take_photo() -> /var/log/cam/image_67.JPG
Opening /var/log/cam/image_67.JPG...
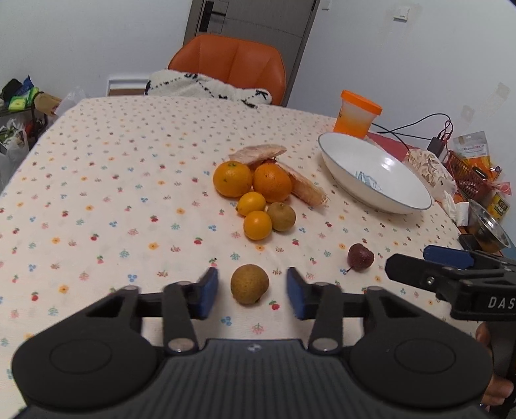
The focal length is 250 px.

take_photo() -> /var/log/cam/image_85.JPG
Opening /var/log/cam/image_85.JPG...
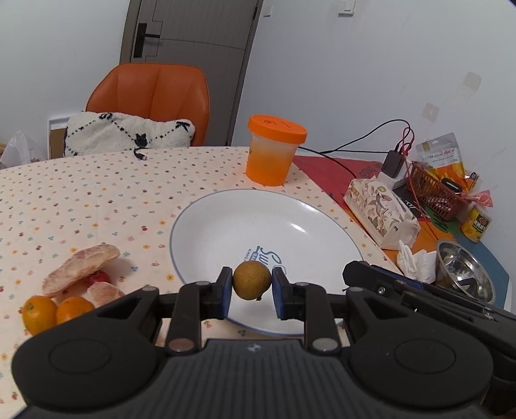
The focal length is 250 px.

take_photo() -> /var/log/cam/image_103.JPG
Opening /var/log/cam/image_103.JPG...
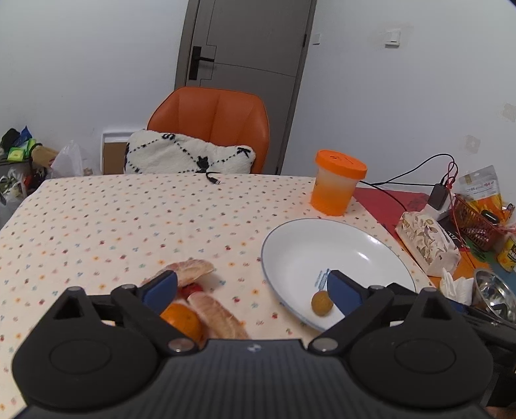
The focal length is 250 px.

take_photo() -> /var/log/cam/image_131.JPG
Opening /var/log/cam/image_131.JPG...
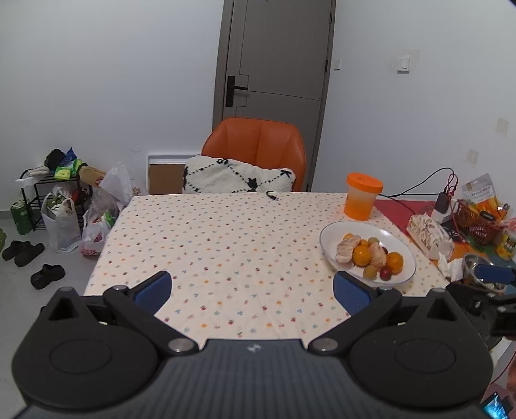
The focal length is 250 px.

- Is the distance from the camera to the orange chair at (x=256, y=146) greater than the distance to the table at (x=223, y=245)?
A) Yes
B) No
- A
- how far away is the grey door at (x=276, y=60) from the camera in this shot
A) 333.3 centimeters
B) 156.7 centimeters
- B
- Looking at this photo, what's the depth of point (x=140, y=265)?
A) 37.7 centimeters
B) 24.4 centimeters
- A
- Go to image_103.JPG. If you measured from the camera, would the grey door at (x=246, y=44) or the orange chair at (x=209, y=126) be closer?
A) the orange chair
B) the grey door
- A
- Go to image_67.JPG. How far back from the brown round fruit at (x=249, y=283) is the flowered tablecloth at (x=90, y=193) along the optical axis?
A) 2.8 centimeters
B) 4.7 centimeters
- B
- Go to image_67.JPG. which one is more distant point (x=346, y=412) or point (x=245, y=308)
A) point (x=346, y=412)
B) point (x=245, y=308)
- B
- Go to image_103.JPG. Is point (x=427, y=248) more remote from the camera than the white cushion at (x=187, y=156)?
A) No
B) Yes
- A
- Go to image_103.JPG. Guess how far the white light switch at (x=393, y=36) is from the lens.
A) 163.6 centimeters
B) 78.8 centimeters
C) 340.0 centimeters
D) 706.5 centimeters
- B
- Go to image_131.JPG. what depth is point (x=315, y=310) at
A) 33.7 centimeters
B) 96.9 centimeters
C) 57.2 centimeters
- A
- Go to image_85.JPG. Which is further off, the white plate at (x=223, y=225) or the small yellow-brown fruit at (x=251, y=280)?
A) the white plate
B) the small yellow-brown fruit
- A
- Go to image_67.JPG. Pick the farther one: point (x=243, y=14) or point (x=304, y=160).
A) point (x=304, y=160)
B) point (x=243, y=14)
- B
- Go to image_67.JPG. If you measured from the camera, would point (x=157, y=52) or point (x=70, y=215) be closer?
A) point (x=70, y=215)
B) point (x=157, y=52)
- A
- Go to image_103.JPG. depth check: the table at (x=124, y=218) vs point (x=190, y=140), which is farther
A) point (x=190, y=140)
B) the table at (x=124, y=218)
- A
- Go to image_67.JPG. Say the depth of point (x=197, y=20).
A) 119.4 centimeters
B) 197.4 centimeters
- A
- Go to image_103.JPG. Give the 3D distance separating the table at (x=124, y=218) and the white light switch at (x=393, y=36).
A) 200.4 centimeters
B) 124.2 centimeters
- B
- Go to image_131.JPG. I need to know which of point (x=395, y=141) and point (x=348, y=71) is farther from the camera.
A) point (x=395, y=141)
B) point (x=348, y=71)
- B
